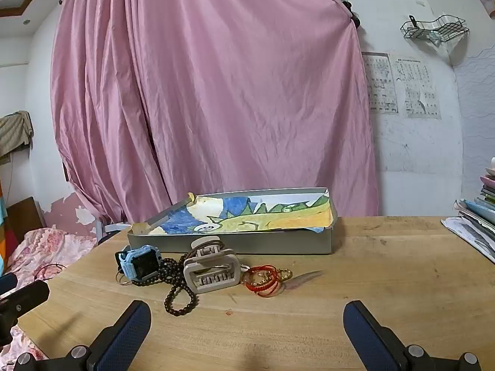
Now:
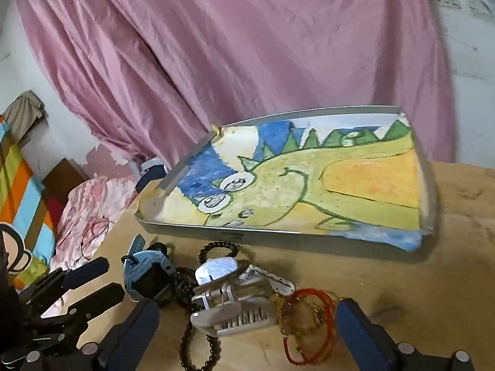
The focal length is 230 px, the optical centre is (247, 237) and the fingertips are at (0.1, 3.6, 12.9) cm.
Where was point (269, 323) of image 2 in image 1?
[234, 282]
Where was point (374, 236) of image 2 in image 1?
[298, 227]
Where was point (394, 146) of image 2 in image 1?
[318, 208]
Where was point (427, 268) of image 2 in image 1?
[335, 257]
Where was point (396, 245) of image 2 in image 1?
[310, 228]
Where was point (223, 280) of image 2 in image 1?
[212, 241]
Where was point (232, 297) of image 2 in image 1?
[217, 251]
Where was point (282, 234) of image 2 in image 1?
[243, 234]
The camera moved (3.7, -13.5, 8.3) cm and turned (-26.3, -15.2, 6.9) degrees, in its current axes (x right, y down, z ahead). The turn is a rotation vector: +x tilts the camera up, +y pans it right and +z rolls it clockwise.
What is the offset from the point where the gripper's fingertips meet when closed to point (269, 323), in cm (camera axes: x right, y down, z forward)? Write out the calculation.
Match in image 1: (234, 282)
Lens distortion: small
Without the rotation = (234, 282) rotated by (26.3, 15.2, -6.9) degrees = (296, 171)
Disparity in y = 171 - 323 = -152 px
Pixels from centre = 171 - 237 = -66 px
Depth = (focal length * move down - pixels from centre * move ahead) / disparity = (230 * (-13.5) - (-66) * 8.3) / (-152) = (-3105 - (-547.8)) / (-152) = -2557.2 / (-152) = 16.8 cm
Right of the camera ≈ 1.7 cm
Down from the camera ≈ 6.7 cm
Offset = (right, down, depth) - fingertips = (1.7, 6.7, 16.8) - (0.1, 3.6, 12.9) = (1.6, 3.1, 3.9) cm
Between the fingers? no
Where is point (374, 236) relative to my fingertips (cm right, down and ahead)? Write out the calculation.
Match in image 1: (298, 227)
Lens distortion: noticeable, but triangulation still works here
Without the rotation = (298, 227) rotated by (26.3, 15.2, -6.9) degrees = (373, 89)
Disparity in y = 89 - 236 = -147 px
Pixels from centre = 89 - 237 = -148 px
Depth = (focal length * move down - pixels from centre * move ahead) / disparity = (230 * (-13.5) - (-148) * 8.3) / (-147) = (-3105 - (-1228.4)) / (-147) = -1876.6 / (-147) = 12.8 cm
Right of the camera ≈ 8.0 cm
Down from the camera ≈ -0.1 cm
Offset = (right, down, depth) - fingertips = (8.0, -0.1, 12.8) - (0.1, 3.6, 12.9) = (7.9, -3.7, -0.1) cm
Between the fingers? no
